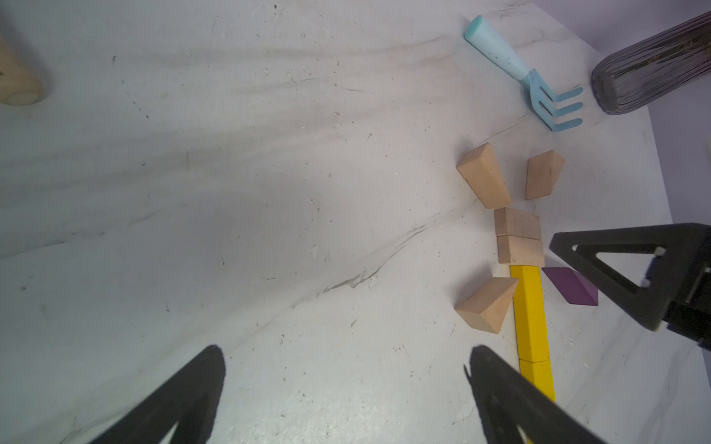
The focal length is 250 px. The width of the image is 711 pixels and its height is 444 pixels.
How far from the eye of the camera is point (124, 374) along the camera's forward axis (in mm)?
140

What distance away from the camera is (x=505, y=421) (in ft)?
0.264

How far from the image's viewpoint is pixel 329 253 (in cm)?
20.1

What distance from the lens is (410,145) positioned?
0.839ft

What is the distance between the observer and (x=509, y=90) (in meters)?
0.346

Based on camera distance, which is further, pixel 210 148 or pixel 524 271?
pixel 524 271

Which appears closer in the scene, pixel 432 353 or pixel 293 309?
pixel 293 309

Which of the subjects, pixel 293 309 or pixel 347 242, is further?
pixel 347 242

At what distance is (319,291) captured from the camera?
0.192 m

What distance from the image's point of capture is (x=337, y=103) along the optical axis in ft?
0.747

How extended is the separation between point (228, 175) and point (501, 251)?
28.3 centimetres

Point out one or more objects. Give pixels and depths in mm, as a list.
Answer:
- bench [231, 192]: 179 mm
- pinwheel [517, 245]: 276 mm

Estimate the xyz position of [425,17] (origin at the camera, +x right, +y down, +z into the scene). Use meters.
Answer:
(0.091, -0.225, 0.298)

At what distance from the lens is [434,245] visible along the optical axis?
24.6 cm

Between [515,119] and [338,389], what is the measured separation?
1.226 ft

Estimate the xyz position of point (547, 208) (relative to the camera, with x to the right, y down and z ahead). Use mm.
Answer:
(268, -12, 337)

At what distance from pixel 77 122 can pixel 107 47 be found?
0.052 m

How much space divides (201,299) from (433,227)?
204 mm
